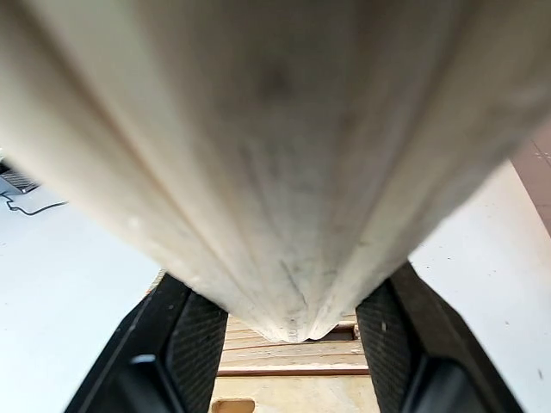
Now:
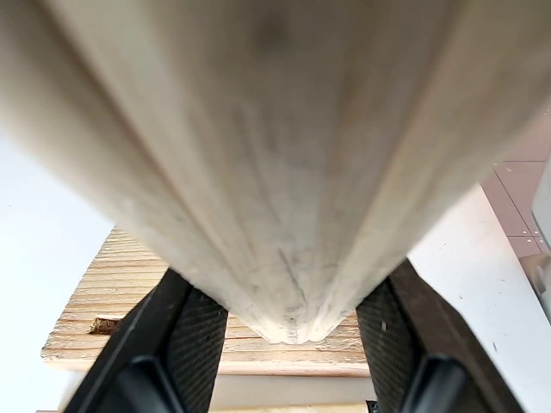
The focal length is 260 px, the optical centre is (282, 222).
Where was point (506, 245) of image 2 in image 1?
out of view
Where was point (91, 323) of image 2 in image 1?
hidden
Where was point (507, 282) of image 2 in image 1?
out of view
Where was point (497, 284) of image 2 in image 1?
out of view
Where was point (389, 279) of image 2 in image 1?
on the gripper
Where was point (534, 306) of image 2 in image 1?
out of view
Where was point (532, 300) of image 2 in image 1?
out of view
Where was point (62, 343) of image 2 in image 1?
hidden
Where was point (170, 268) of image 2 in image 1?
on the gripper
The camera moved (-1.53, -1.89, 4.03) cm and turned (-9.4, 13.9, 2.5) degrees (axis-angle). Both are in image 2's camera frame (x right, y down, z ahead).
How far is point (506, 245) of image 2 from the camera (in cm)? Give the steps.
Match in image 1: out of view, so can't triangulate
Estimated depth ≈ 23.3 cm
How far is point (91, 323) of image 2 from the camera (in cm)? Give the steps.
Match in image 1: hidden, so can't triangulate
Estimated depth ≈ 17.3 cm
